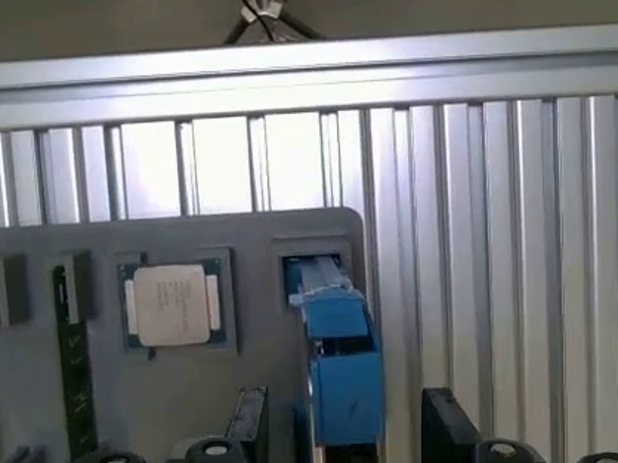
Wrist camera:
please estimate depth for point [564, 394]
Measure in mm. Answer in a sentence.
From where the picture was taken, point [564, 394] is about 328 millimetres away.
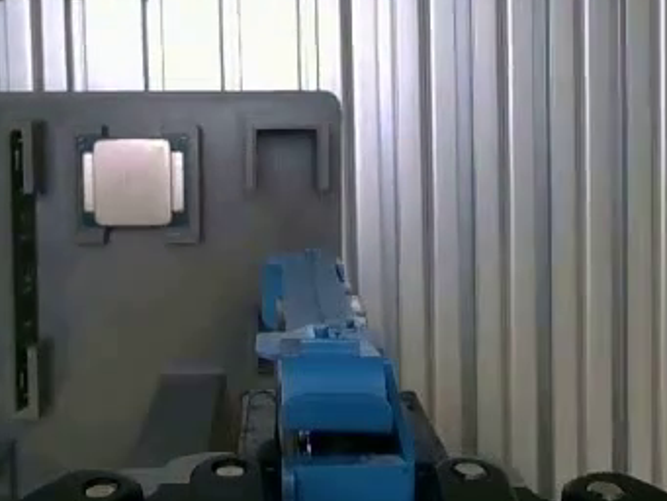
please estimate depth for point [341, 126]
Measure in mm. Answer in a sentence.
From where the picture was taken, point [341, 126] is about 392 millimetres away.
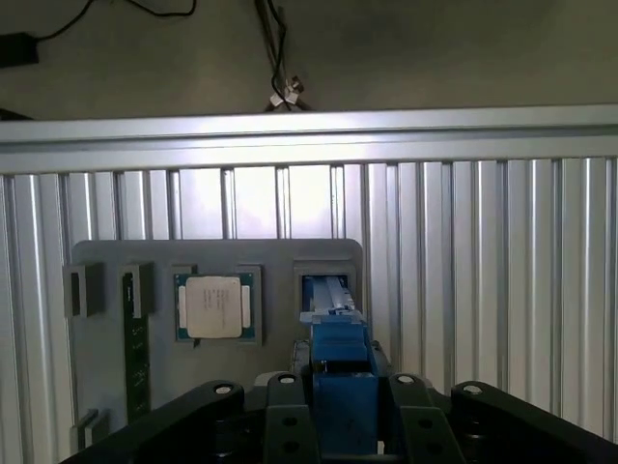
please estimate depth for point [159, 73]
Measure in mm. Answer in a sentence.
From where the picture was taken, point [159, 73] is about 1081 millimetres away.
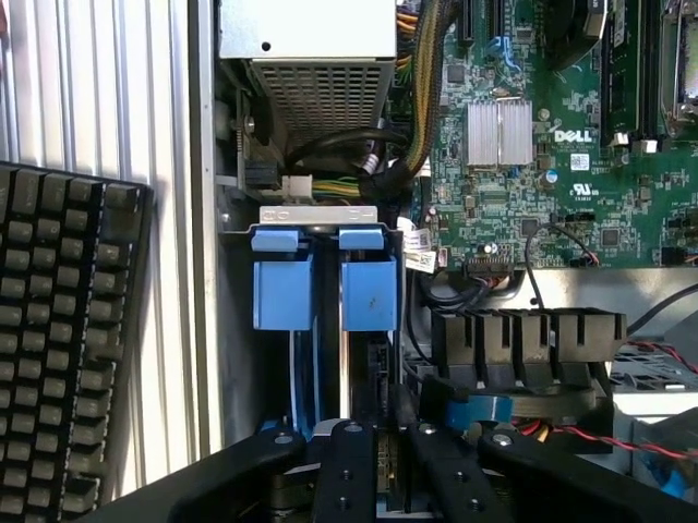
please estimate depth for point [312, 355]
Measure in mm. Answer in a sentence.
From where the picture was taken, point [312, 355] is about 200 millimetres away.
